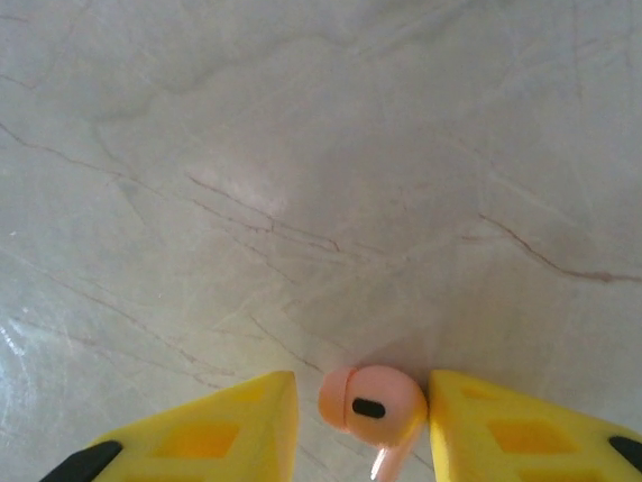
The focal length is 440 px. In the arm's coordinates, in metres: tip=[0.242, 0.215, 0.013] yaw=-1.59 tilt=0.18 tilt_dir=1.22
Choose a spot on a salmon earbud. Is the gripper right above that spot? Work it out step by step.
Salmon earbud: pixel (373, 402)
Where the gripper would land: (360, 393)
Offset right in the picture ≈ 0.004 m
Offset up in the picture ≈ 0.002 m
Picture right, in the arm's axes = (cos(yaw), sin(yaw)) = (cos(-1.59), sin(-1.59)) = (-0.019, -1.000)
Picture up, in the arm's axes = (-sin(yaw), cos(yaw)) = (1.000, -0.019)
Move = offset right · picture right + offset up · picture up = 0.004 · (-0.019, -1.000) + 0.002 · (1.000, -0.019) = (0.002, -0.004) m
Target = tip + move = (0.242, 0.215) + (0.002, -0.004) = (0.244, 0.211) m
Length of the move = √(0.002² + (-0.004)²) = 0.004 m
Lined up (within 0.02 m)? 0.004 < 0.02, so yes
